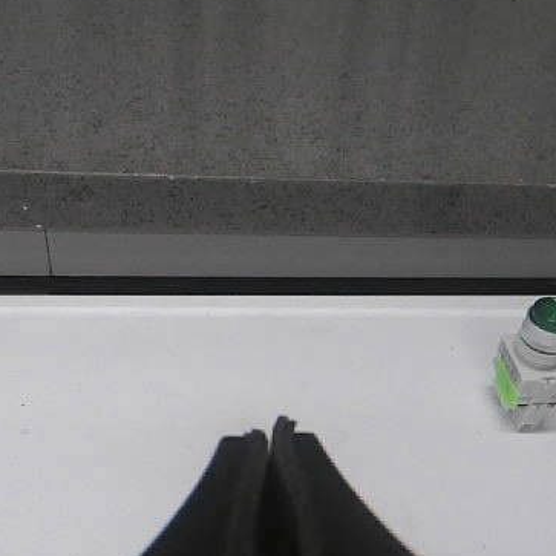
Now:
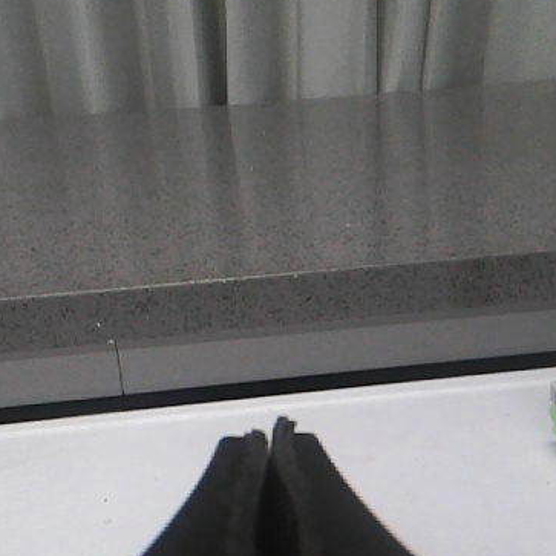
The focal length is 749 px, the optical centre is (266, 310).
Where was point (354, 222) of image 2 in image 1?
[325, 112]
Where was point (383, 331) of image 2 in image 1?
[339, 245]
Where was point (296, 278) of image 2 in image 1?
[252, 182]
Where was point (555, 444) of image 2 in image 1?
[492, 390]
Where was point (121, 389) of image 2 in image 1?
[47, 272]
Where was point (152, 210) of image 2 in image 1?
[97, 57]
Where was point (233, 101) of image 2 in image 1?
out of view
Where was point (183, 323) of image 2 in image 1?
[121, 216]
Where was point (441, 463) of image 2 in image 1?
[377, 400]
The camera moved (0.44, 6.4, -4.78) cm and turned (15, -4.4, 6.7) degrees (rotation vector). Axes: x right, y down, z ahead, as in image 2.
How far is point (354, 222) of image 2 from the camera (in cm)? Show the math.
In image 1: (325, 112)
Lens distortion: small
Corrected for the turn = (325, 112) rotated by (-15, 4.4, -6.7) degrees = (369, 303)
Shift in y = 303 - 222 = 81 px
Pixels from centre = 303 - 310 = -7 px
Depth = (focal length * move down - pixels from centre * move ahead) / shift = (749 * 6.4 - (-7) * (-4.78)) / 81 = (4793.6 - 33.46) / 81 = 4760.14 / 81 = 58.8 cm
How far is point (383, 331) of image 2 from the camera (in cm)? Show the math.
In image 1: (339, 245)
Lens distortion: small
Corrected for the turn = (339, 245) rotated by (-15, 4.4, -6.7) degrees = (402, 431)
Shift in y = 431 - 331 = 100 px
Pixels from centre = 431 - 310 = 121 px
Depth = (focal length * move down - pixels from centre * move ahead) / shift = (749 * 6.4 - 121 * (-4.78)) / 100 = (4793.6 - (-578.38)) / 100 = 5371.98 / 100 = 53.7 cm
